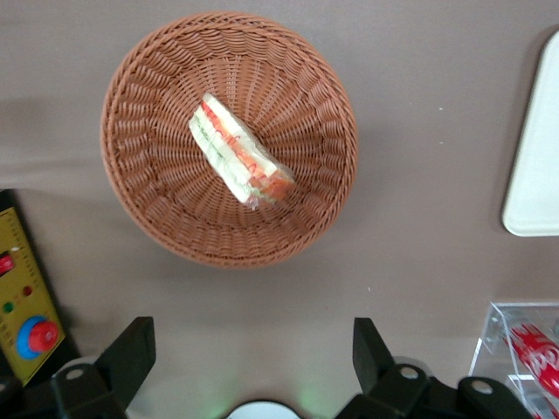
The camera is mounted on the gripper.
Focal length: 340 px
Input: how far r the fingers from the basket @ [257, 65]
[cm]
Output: approx 31.8 cm
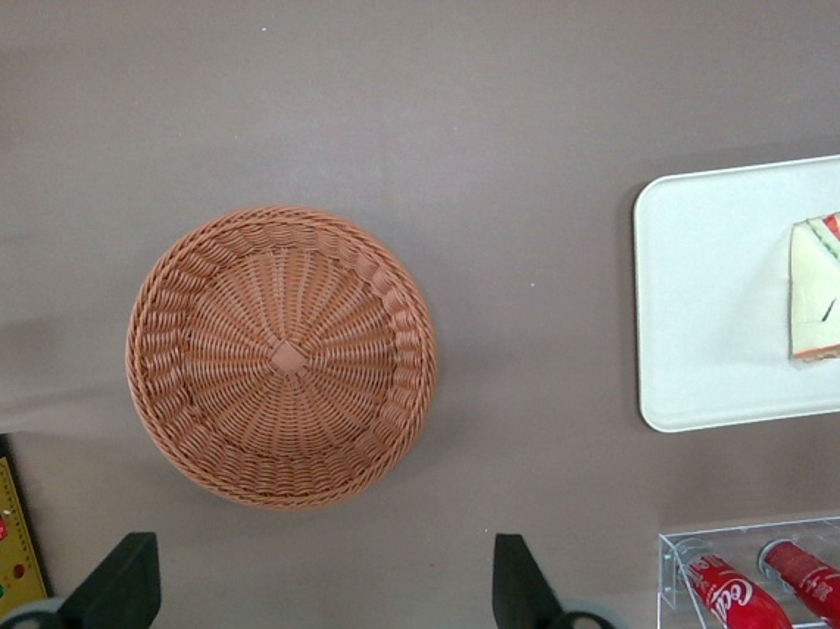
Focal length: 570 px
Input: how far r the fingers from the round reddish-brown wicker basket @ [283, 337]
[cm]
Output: approx 43.1 cm
